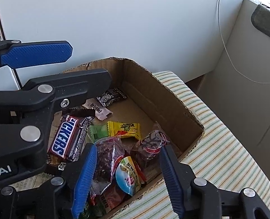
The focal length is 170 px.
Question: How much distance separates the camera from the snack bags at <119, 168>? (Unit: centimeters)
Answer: 15.3cm

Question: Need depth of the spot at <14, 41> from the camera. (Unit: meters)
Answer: 0.101m

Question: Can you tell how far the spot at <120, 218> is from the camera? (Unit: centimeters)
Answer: 16.3cm

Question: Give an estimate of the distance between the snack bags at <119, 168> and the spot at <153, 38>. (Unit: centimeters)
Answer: 25.1cm

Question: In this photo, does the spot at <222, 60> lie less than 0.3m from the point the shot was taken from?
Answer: no

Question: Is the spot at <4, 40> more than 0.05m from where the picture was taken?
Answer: yes

